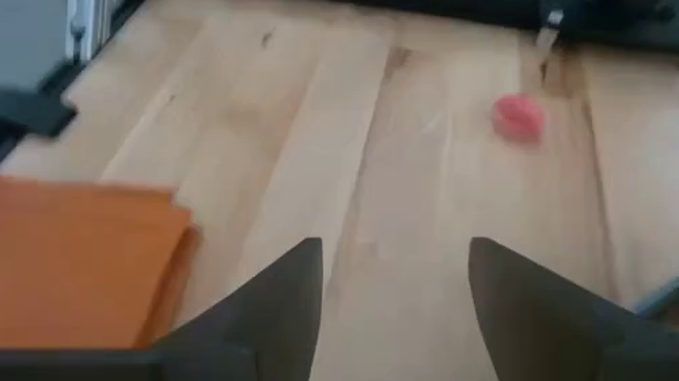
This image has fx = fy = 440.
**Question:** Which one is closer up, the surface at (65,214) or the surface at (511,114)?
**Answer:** the surface at (65,214)

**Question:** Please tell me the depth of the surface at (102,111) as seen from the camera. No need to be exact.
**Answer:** 0.28 m

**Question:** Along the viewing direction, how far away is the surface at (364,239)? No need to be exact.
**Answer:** 0.22 m

